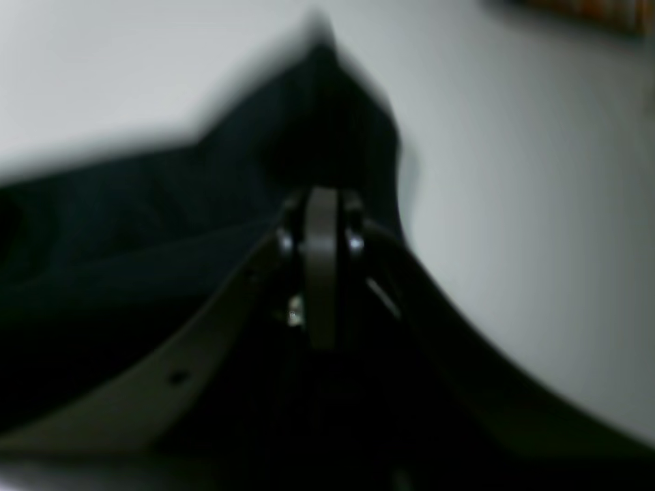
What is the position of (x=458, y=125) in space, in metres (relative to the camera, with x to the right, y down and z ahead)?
(0.100, -0.091, 0.283)

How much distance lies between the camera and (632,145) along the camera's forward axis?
0.33 metres

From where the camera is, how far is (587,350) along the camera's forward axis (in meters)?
0.26

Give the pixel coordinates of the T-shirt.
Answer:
(97, 225)

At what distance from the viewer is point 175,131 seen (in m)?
0.21

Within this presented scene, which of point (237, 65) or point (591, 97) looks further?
point (591, 97)

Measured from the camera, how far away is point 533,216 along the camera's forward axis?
279 millimetres

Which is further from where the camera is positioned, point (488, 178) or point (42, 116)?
point (488, 178)

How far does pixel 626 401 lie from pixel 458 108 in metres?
0.24

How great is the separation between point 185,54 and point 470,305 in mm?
239

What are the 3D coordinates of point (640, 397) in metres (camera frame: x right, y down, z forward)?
(0.220, 0.107, 0.259)

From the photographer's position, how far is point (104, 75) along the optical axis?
0.21 m

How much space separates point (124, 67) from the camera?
0.22 m

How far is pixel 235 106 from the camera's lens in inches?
8.68

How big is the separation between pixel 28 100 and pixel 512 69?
34.5 cm

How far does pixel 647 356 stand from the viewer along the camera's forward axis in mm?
271

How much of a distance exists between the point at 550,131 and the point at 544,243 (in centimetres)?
10.1
